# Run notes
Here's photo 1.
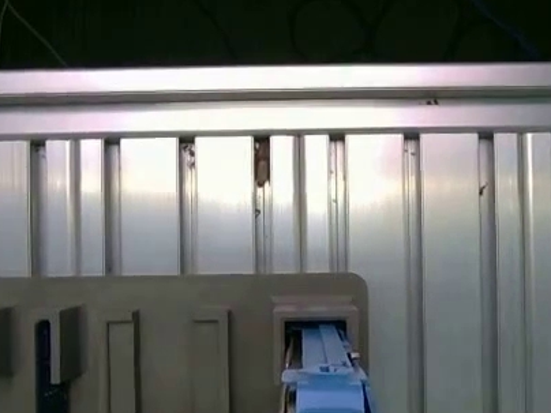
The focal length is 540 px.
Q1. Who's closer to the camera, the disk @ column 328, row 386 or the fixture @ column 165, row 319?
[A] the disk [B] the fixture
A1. A

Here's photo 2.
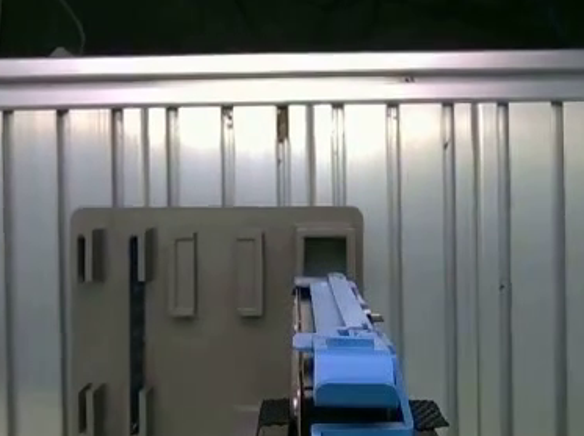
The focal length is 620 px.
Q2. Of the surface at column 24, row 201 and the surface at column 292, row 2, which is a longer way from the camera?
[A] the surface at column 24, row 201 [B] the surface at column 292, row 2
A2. B

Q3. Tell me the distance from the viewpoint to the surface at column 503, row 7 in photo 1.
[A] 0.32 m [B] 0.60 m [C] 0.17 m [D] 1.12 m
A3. D

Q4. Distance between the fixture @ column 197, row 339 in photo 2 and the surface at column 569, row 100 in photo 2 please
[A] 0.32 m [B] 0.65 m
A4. A

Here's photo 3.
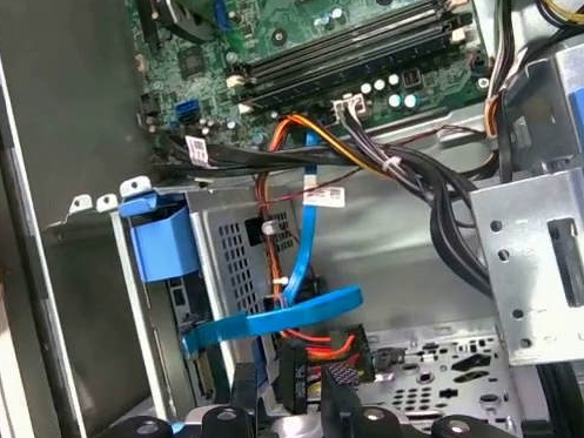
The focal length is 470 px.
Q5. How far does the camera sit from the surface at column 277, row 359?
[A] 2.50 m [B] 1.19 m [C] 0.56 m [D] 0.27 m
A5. D

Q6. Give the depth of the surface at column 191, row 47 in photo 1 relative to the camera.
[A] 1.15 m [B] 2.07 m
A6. A

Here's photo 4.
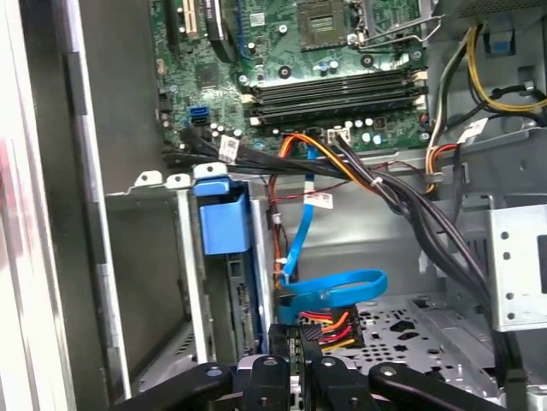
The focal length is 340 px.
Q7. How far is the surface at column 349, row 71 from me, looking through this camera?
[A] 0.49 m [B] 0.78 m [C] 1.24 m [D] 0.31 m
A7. D

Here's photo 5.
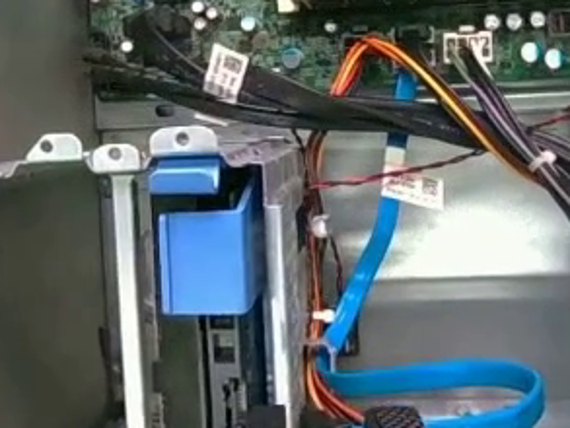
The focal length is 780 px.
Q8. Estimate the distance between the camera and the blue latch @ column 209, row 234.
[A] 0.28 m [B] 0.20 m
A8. B

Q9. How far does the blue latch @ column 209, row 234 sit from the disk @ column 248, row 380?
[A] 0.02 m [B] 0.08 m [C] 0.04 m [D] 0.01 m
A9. C

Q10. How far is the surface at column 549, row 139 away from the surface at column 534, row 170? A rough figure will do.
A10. 0.02 m.

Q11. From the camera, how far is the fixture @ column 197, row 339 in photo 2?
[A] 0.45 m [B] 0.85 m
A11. A

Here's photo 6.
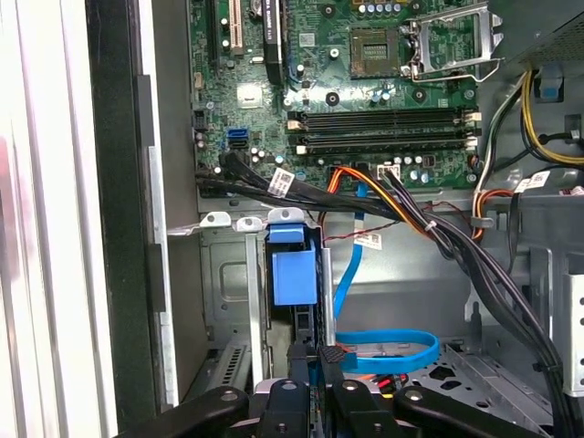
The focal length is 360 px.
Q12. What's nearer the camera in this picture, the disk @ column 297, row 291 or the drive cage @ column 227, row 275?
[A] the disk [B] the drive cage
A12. A

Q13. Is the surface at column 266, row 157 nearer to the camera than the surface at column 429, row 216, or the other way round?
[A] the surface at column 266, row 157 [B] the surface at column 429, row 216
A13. B

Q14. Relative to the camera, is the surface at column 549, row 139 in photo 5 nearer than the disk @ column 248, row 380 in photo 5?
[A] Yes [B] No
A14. B

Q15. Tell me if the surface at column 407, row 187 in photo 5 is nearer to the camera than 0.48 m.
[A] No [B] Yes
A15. B

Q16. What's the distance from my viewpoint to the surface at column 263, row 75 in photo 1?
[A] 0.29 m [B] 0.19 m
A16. A

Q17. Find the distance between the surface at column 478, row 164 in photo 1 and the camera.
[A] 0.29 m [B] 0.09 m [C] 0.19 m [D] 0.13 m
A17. A

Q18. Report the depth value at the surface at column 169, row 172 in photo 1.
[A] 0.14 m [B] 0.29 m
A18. B

